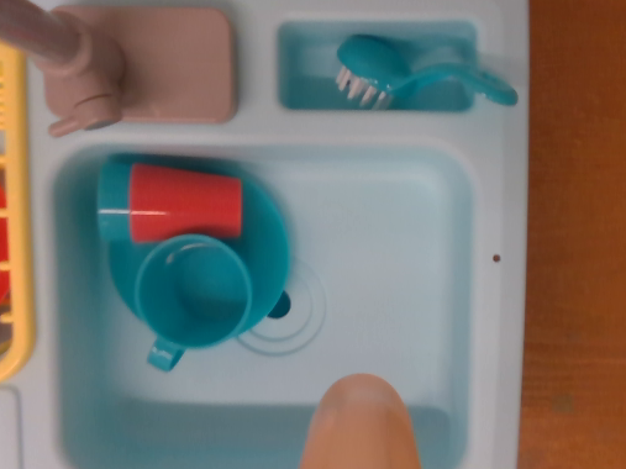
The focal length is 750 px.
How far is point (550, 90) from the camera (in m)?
0.442
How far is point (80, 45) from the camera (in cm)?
29.2
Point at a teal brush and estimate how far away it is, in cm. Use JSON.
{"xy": [410, 78], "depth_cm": 35.4}
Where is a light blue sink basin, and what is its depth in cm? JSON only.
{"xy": [390, 230], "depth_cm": 41.9}
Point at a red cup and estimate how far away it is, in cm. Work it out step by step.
Position in the image: (182, 204)
Edge pixels: (129, 203), (242, 203)
Apparent size = 242 - 129 = 113 px
True size ≈ 5.5 cm
Distance from the camera = focal length · true size / apparent size = 750 · 5.5 / 113 = 36.5 cm
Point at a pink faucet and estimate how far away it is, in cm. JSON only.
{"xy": [95, 61], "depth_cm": 30.1}
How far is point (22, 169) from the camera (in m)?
0.350
